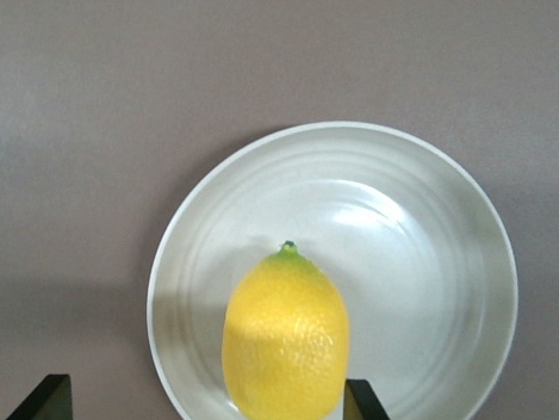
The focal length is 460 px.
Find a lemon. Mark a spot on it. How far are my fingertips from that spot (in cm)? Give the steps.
Where the fingertips would meet: at (208, 400), depth ≈ 16.4 cm
Lemon: at (285, 351), depth ≈ 20.3 cm
Ahead = object depth − fingertip depth = 20.3 − 16.4 = 3.9 cm
Right of the fingertips ≈ 3.1 cm
Down from the fingertips ≈ -0.7 cm
Total distance = √(ahead² + right² + down²) = √(3.9² + 3.1² + (-0.7)²) = 5.0 cm
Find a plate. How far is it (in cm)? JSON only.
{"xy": [393, 220], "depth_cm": 25.1}
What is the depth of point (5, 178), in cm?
24.8
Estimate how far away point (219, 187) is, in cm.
23.5
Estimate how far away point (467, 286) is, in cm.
25.3
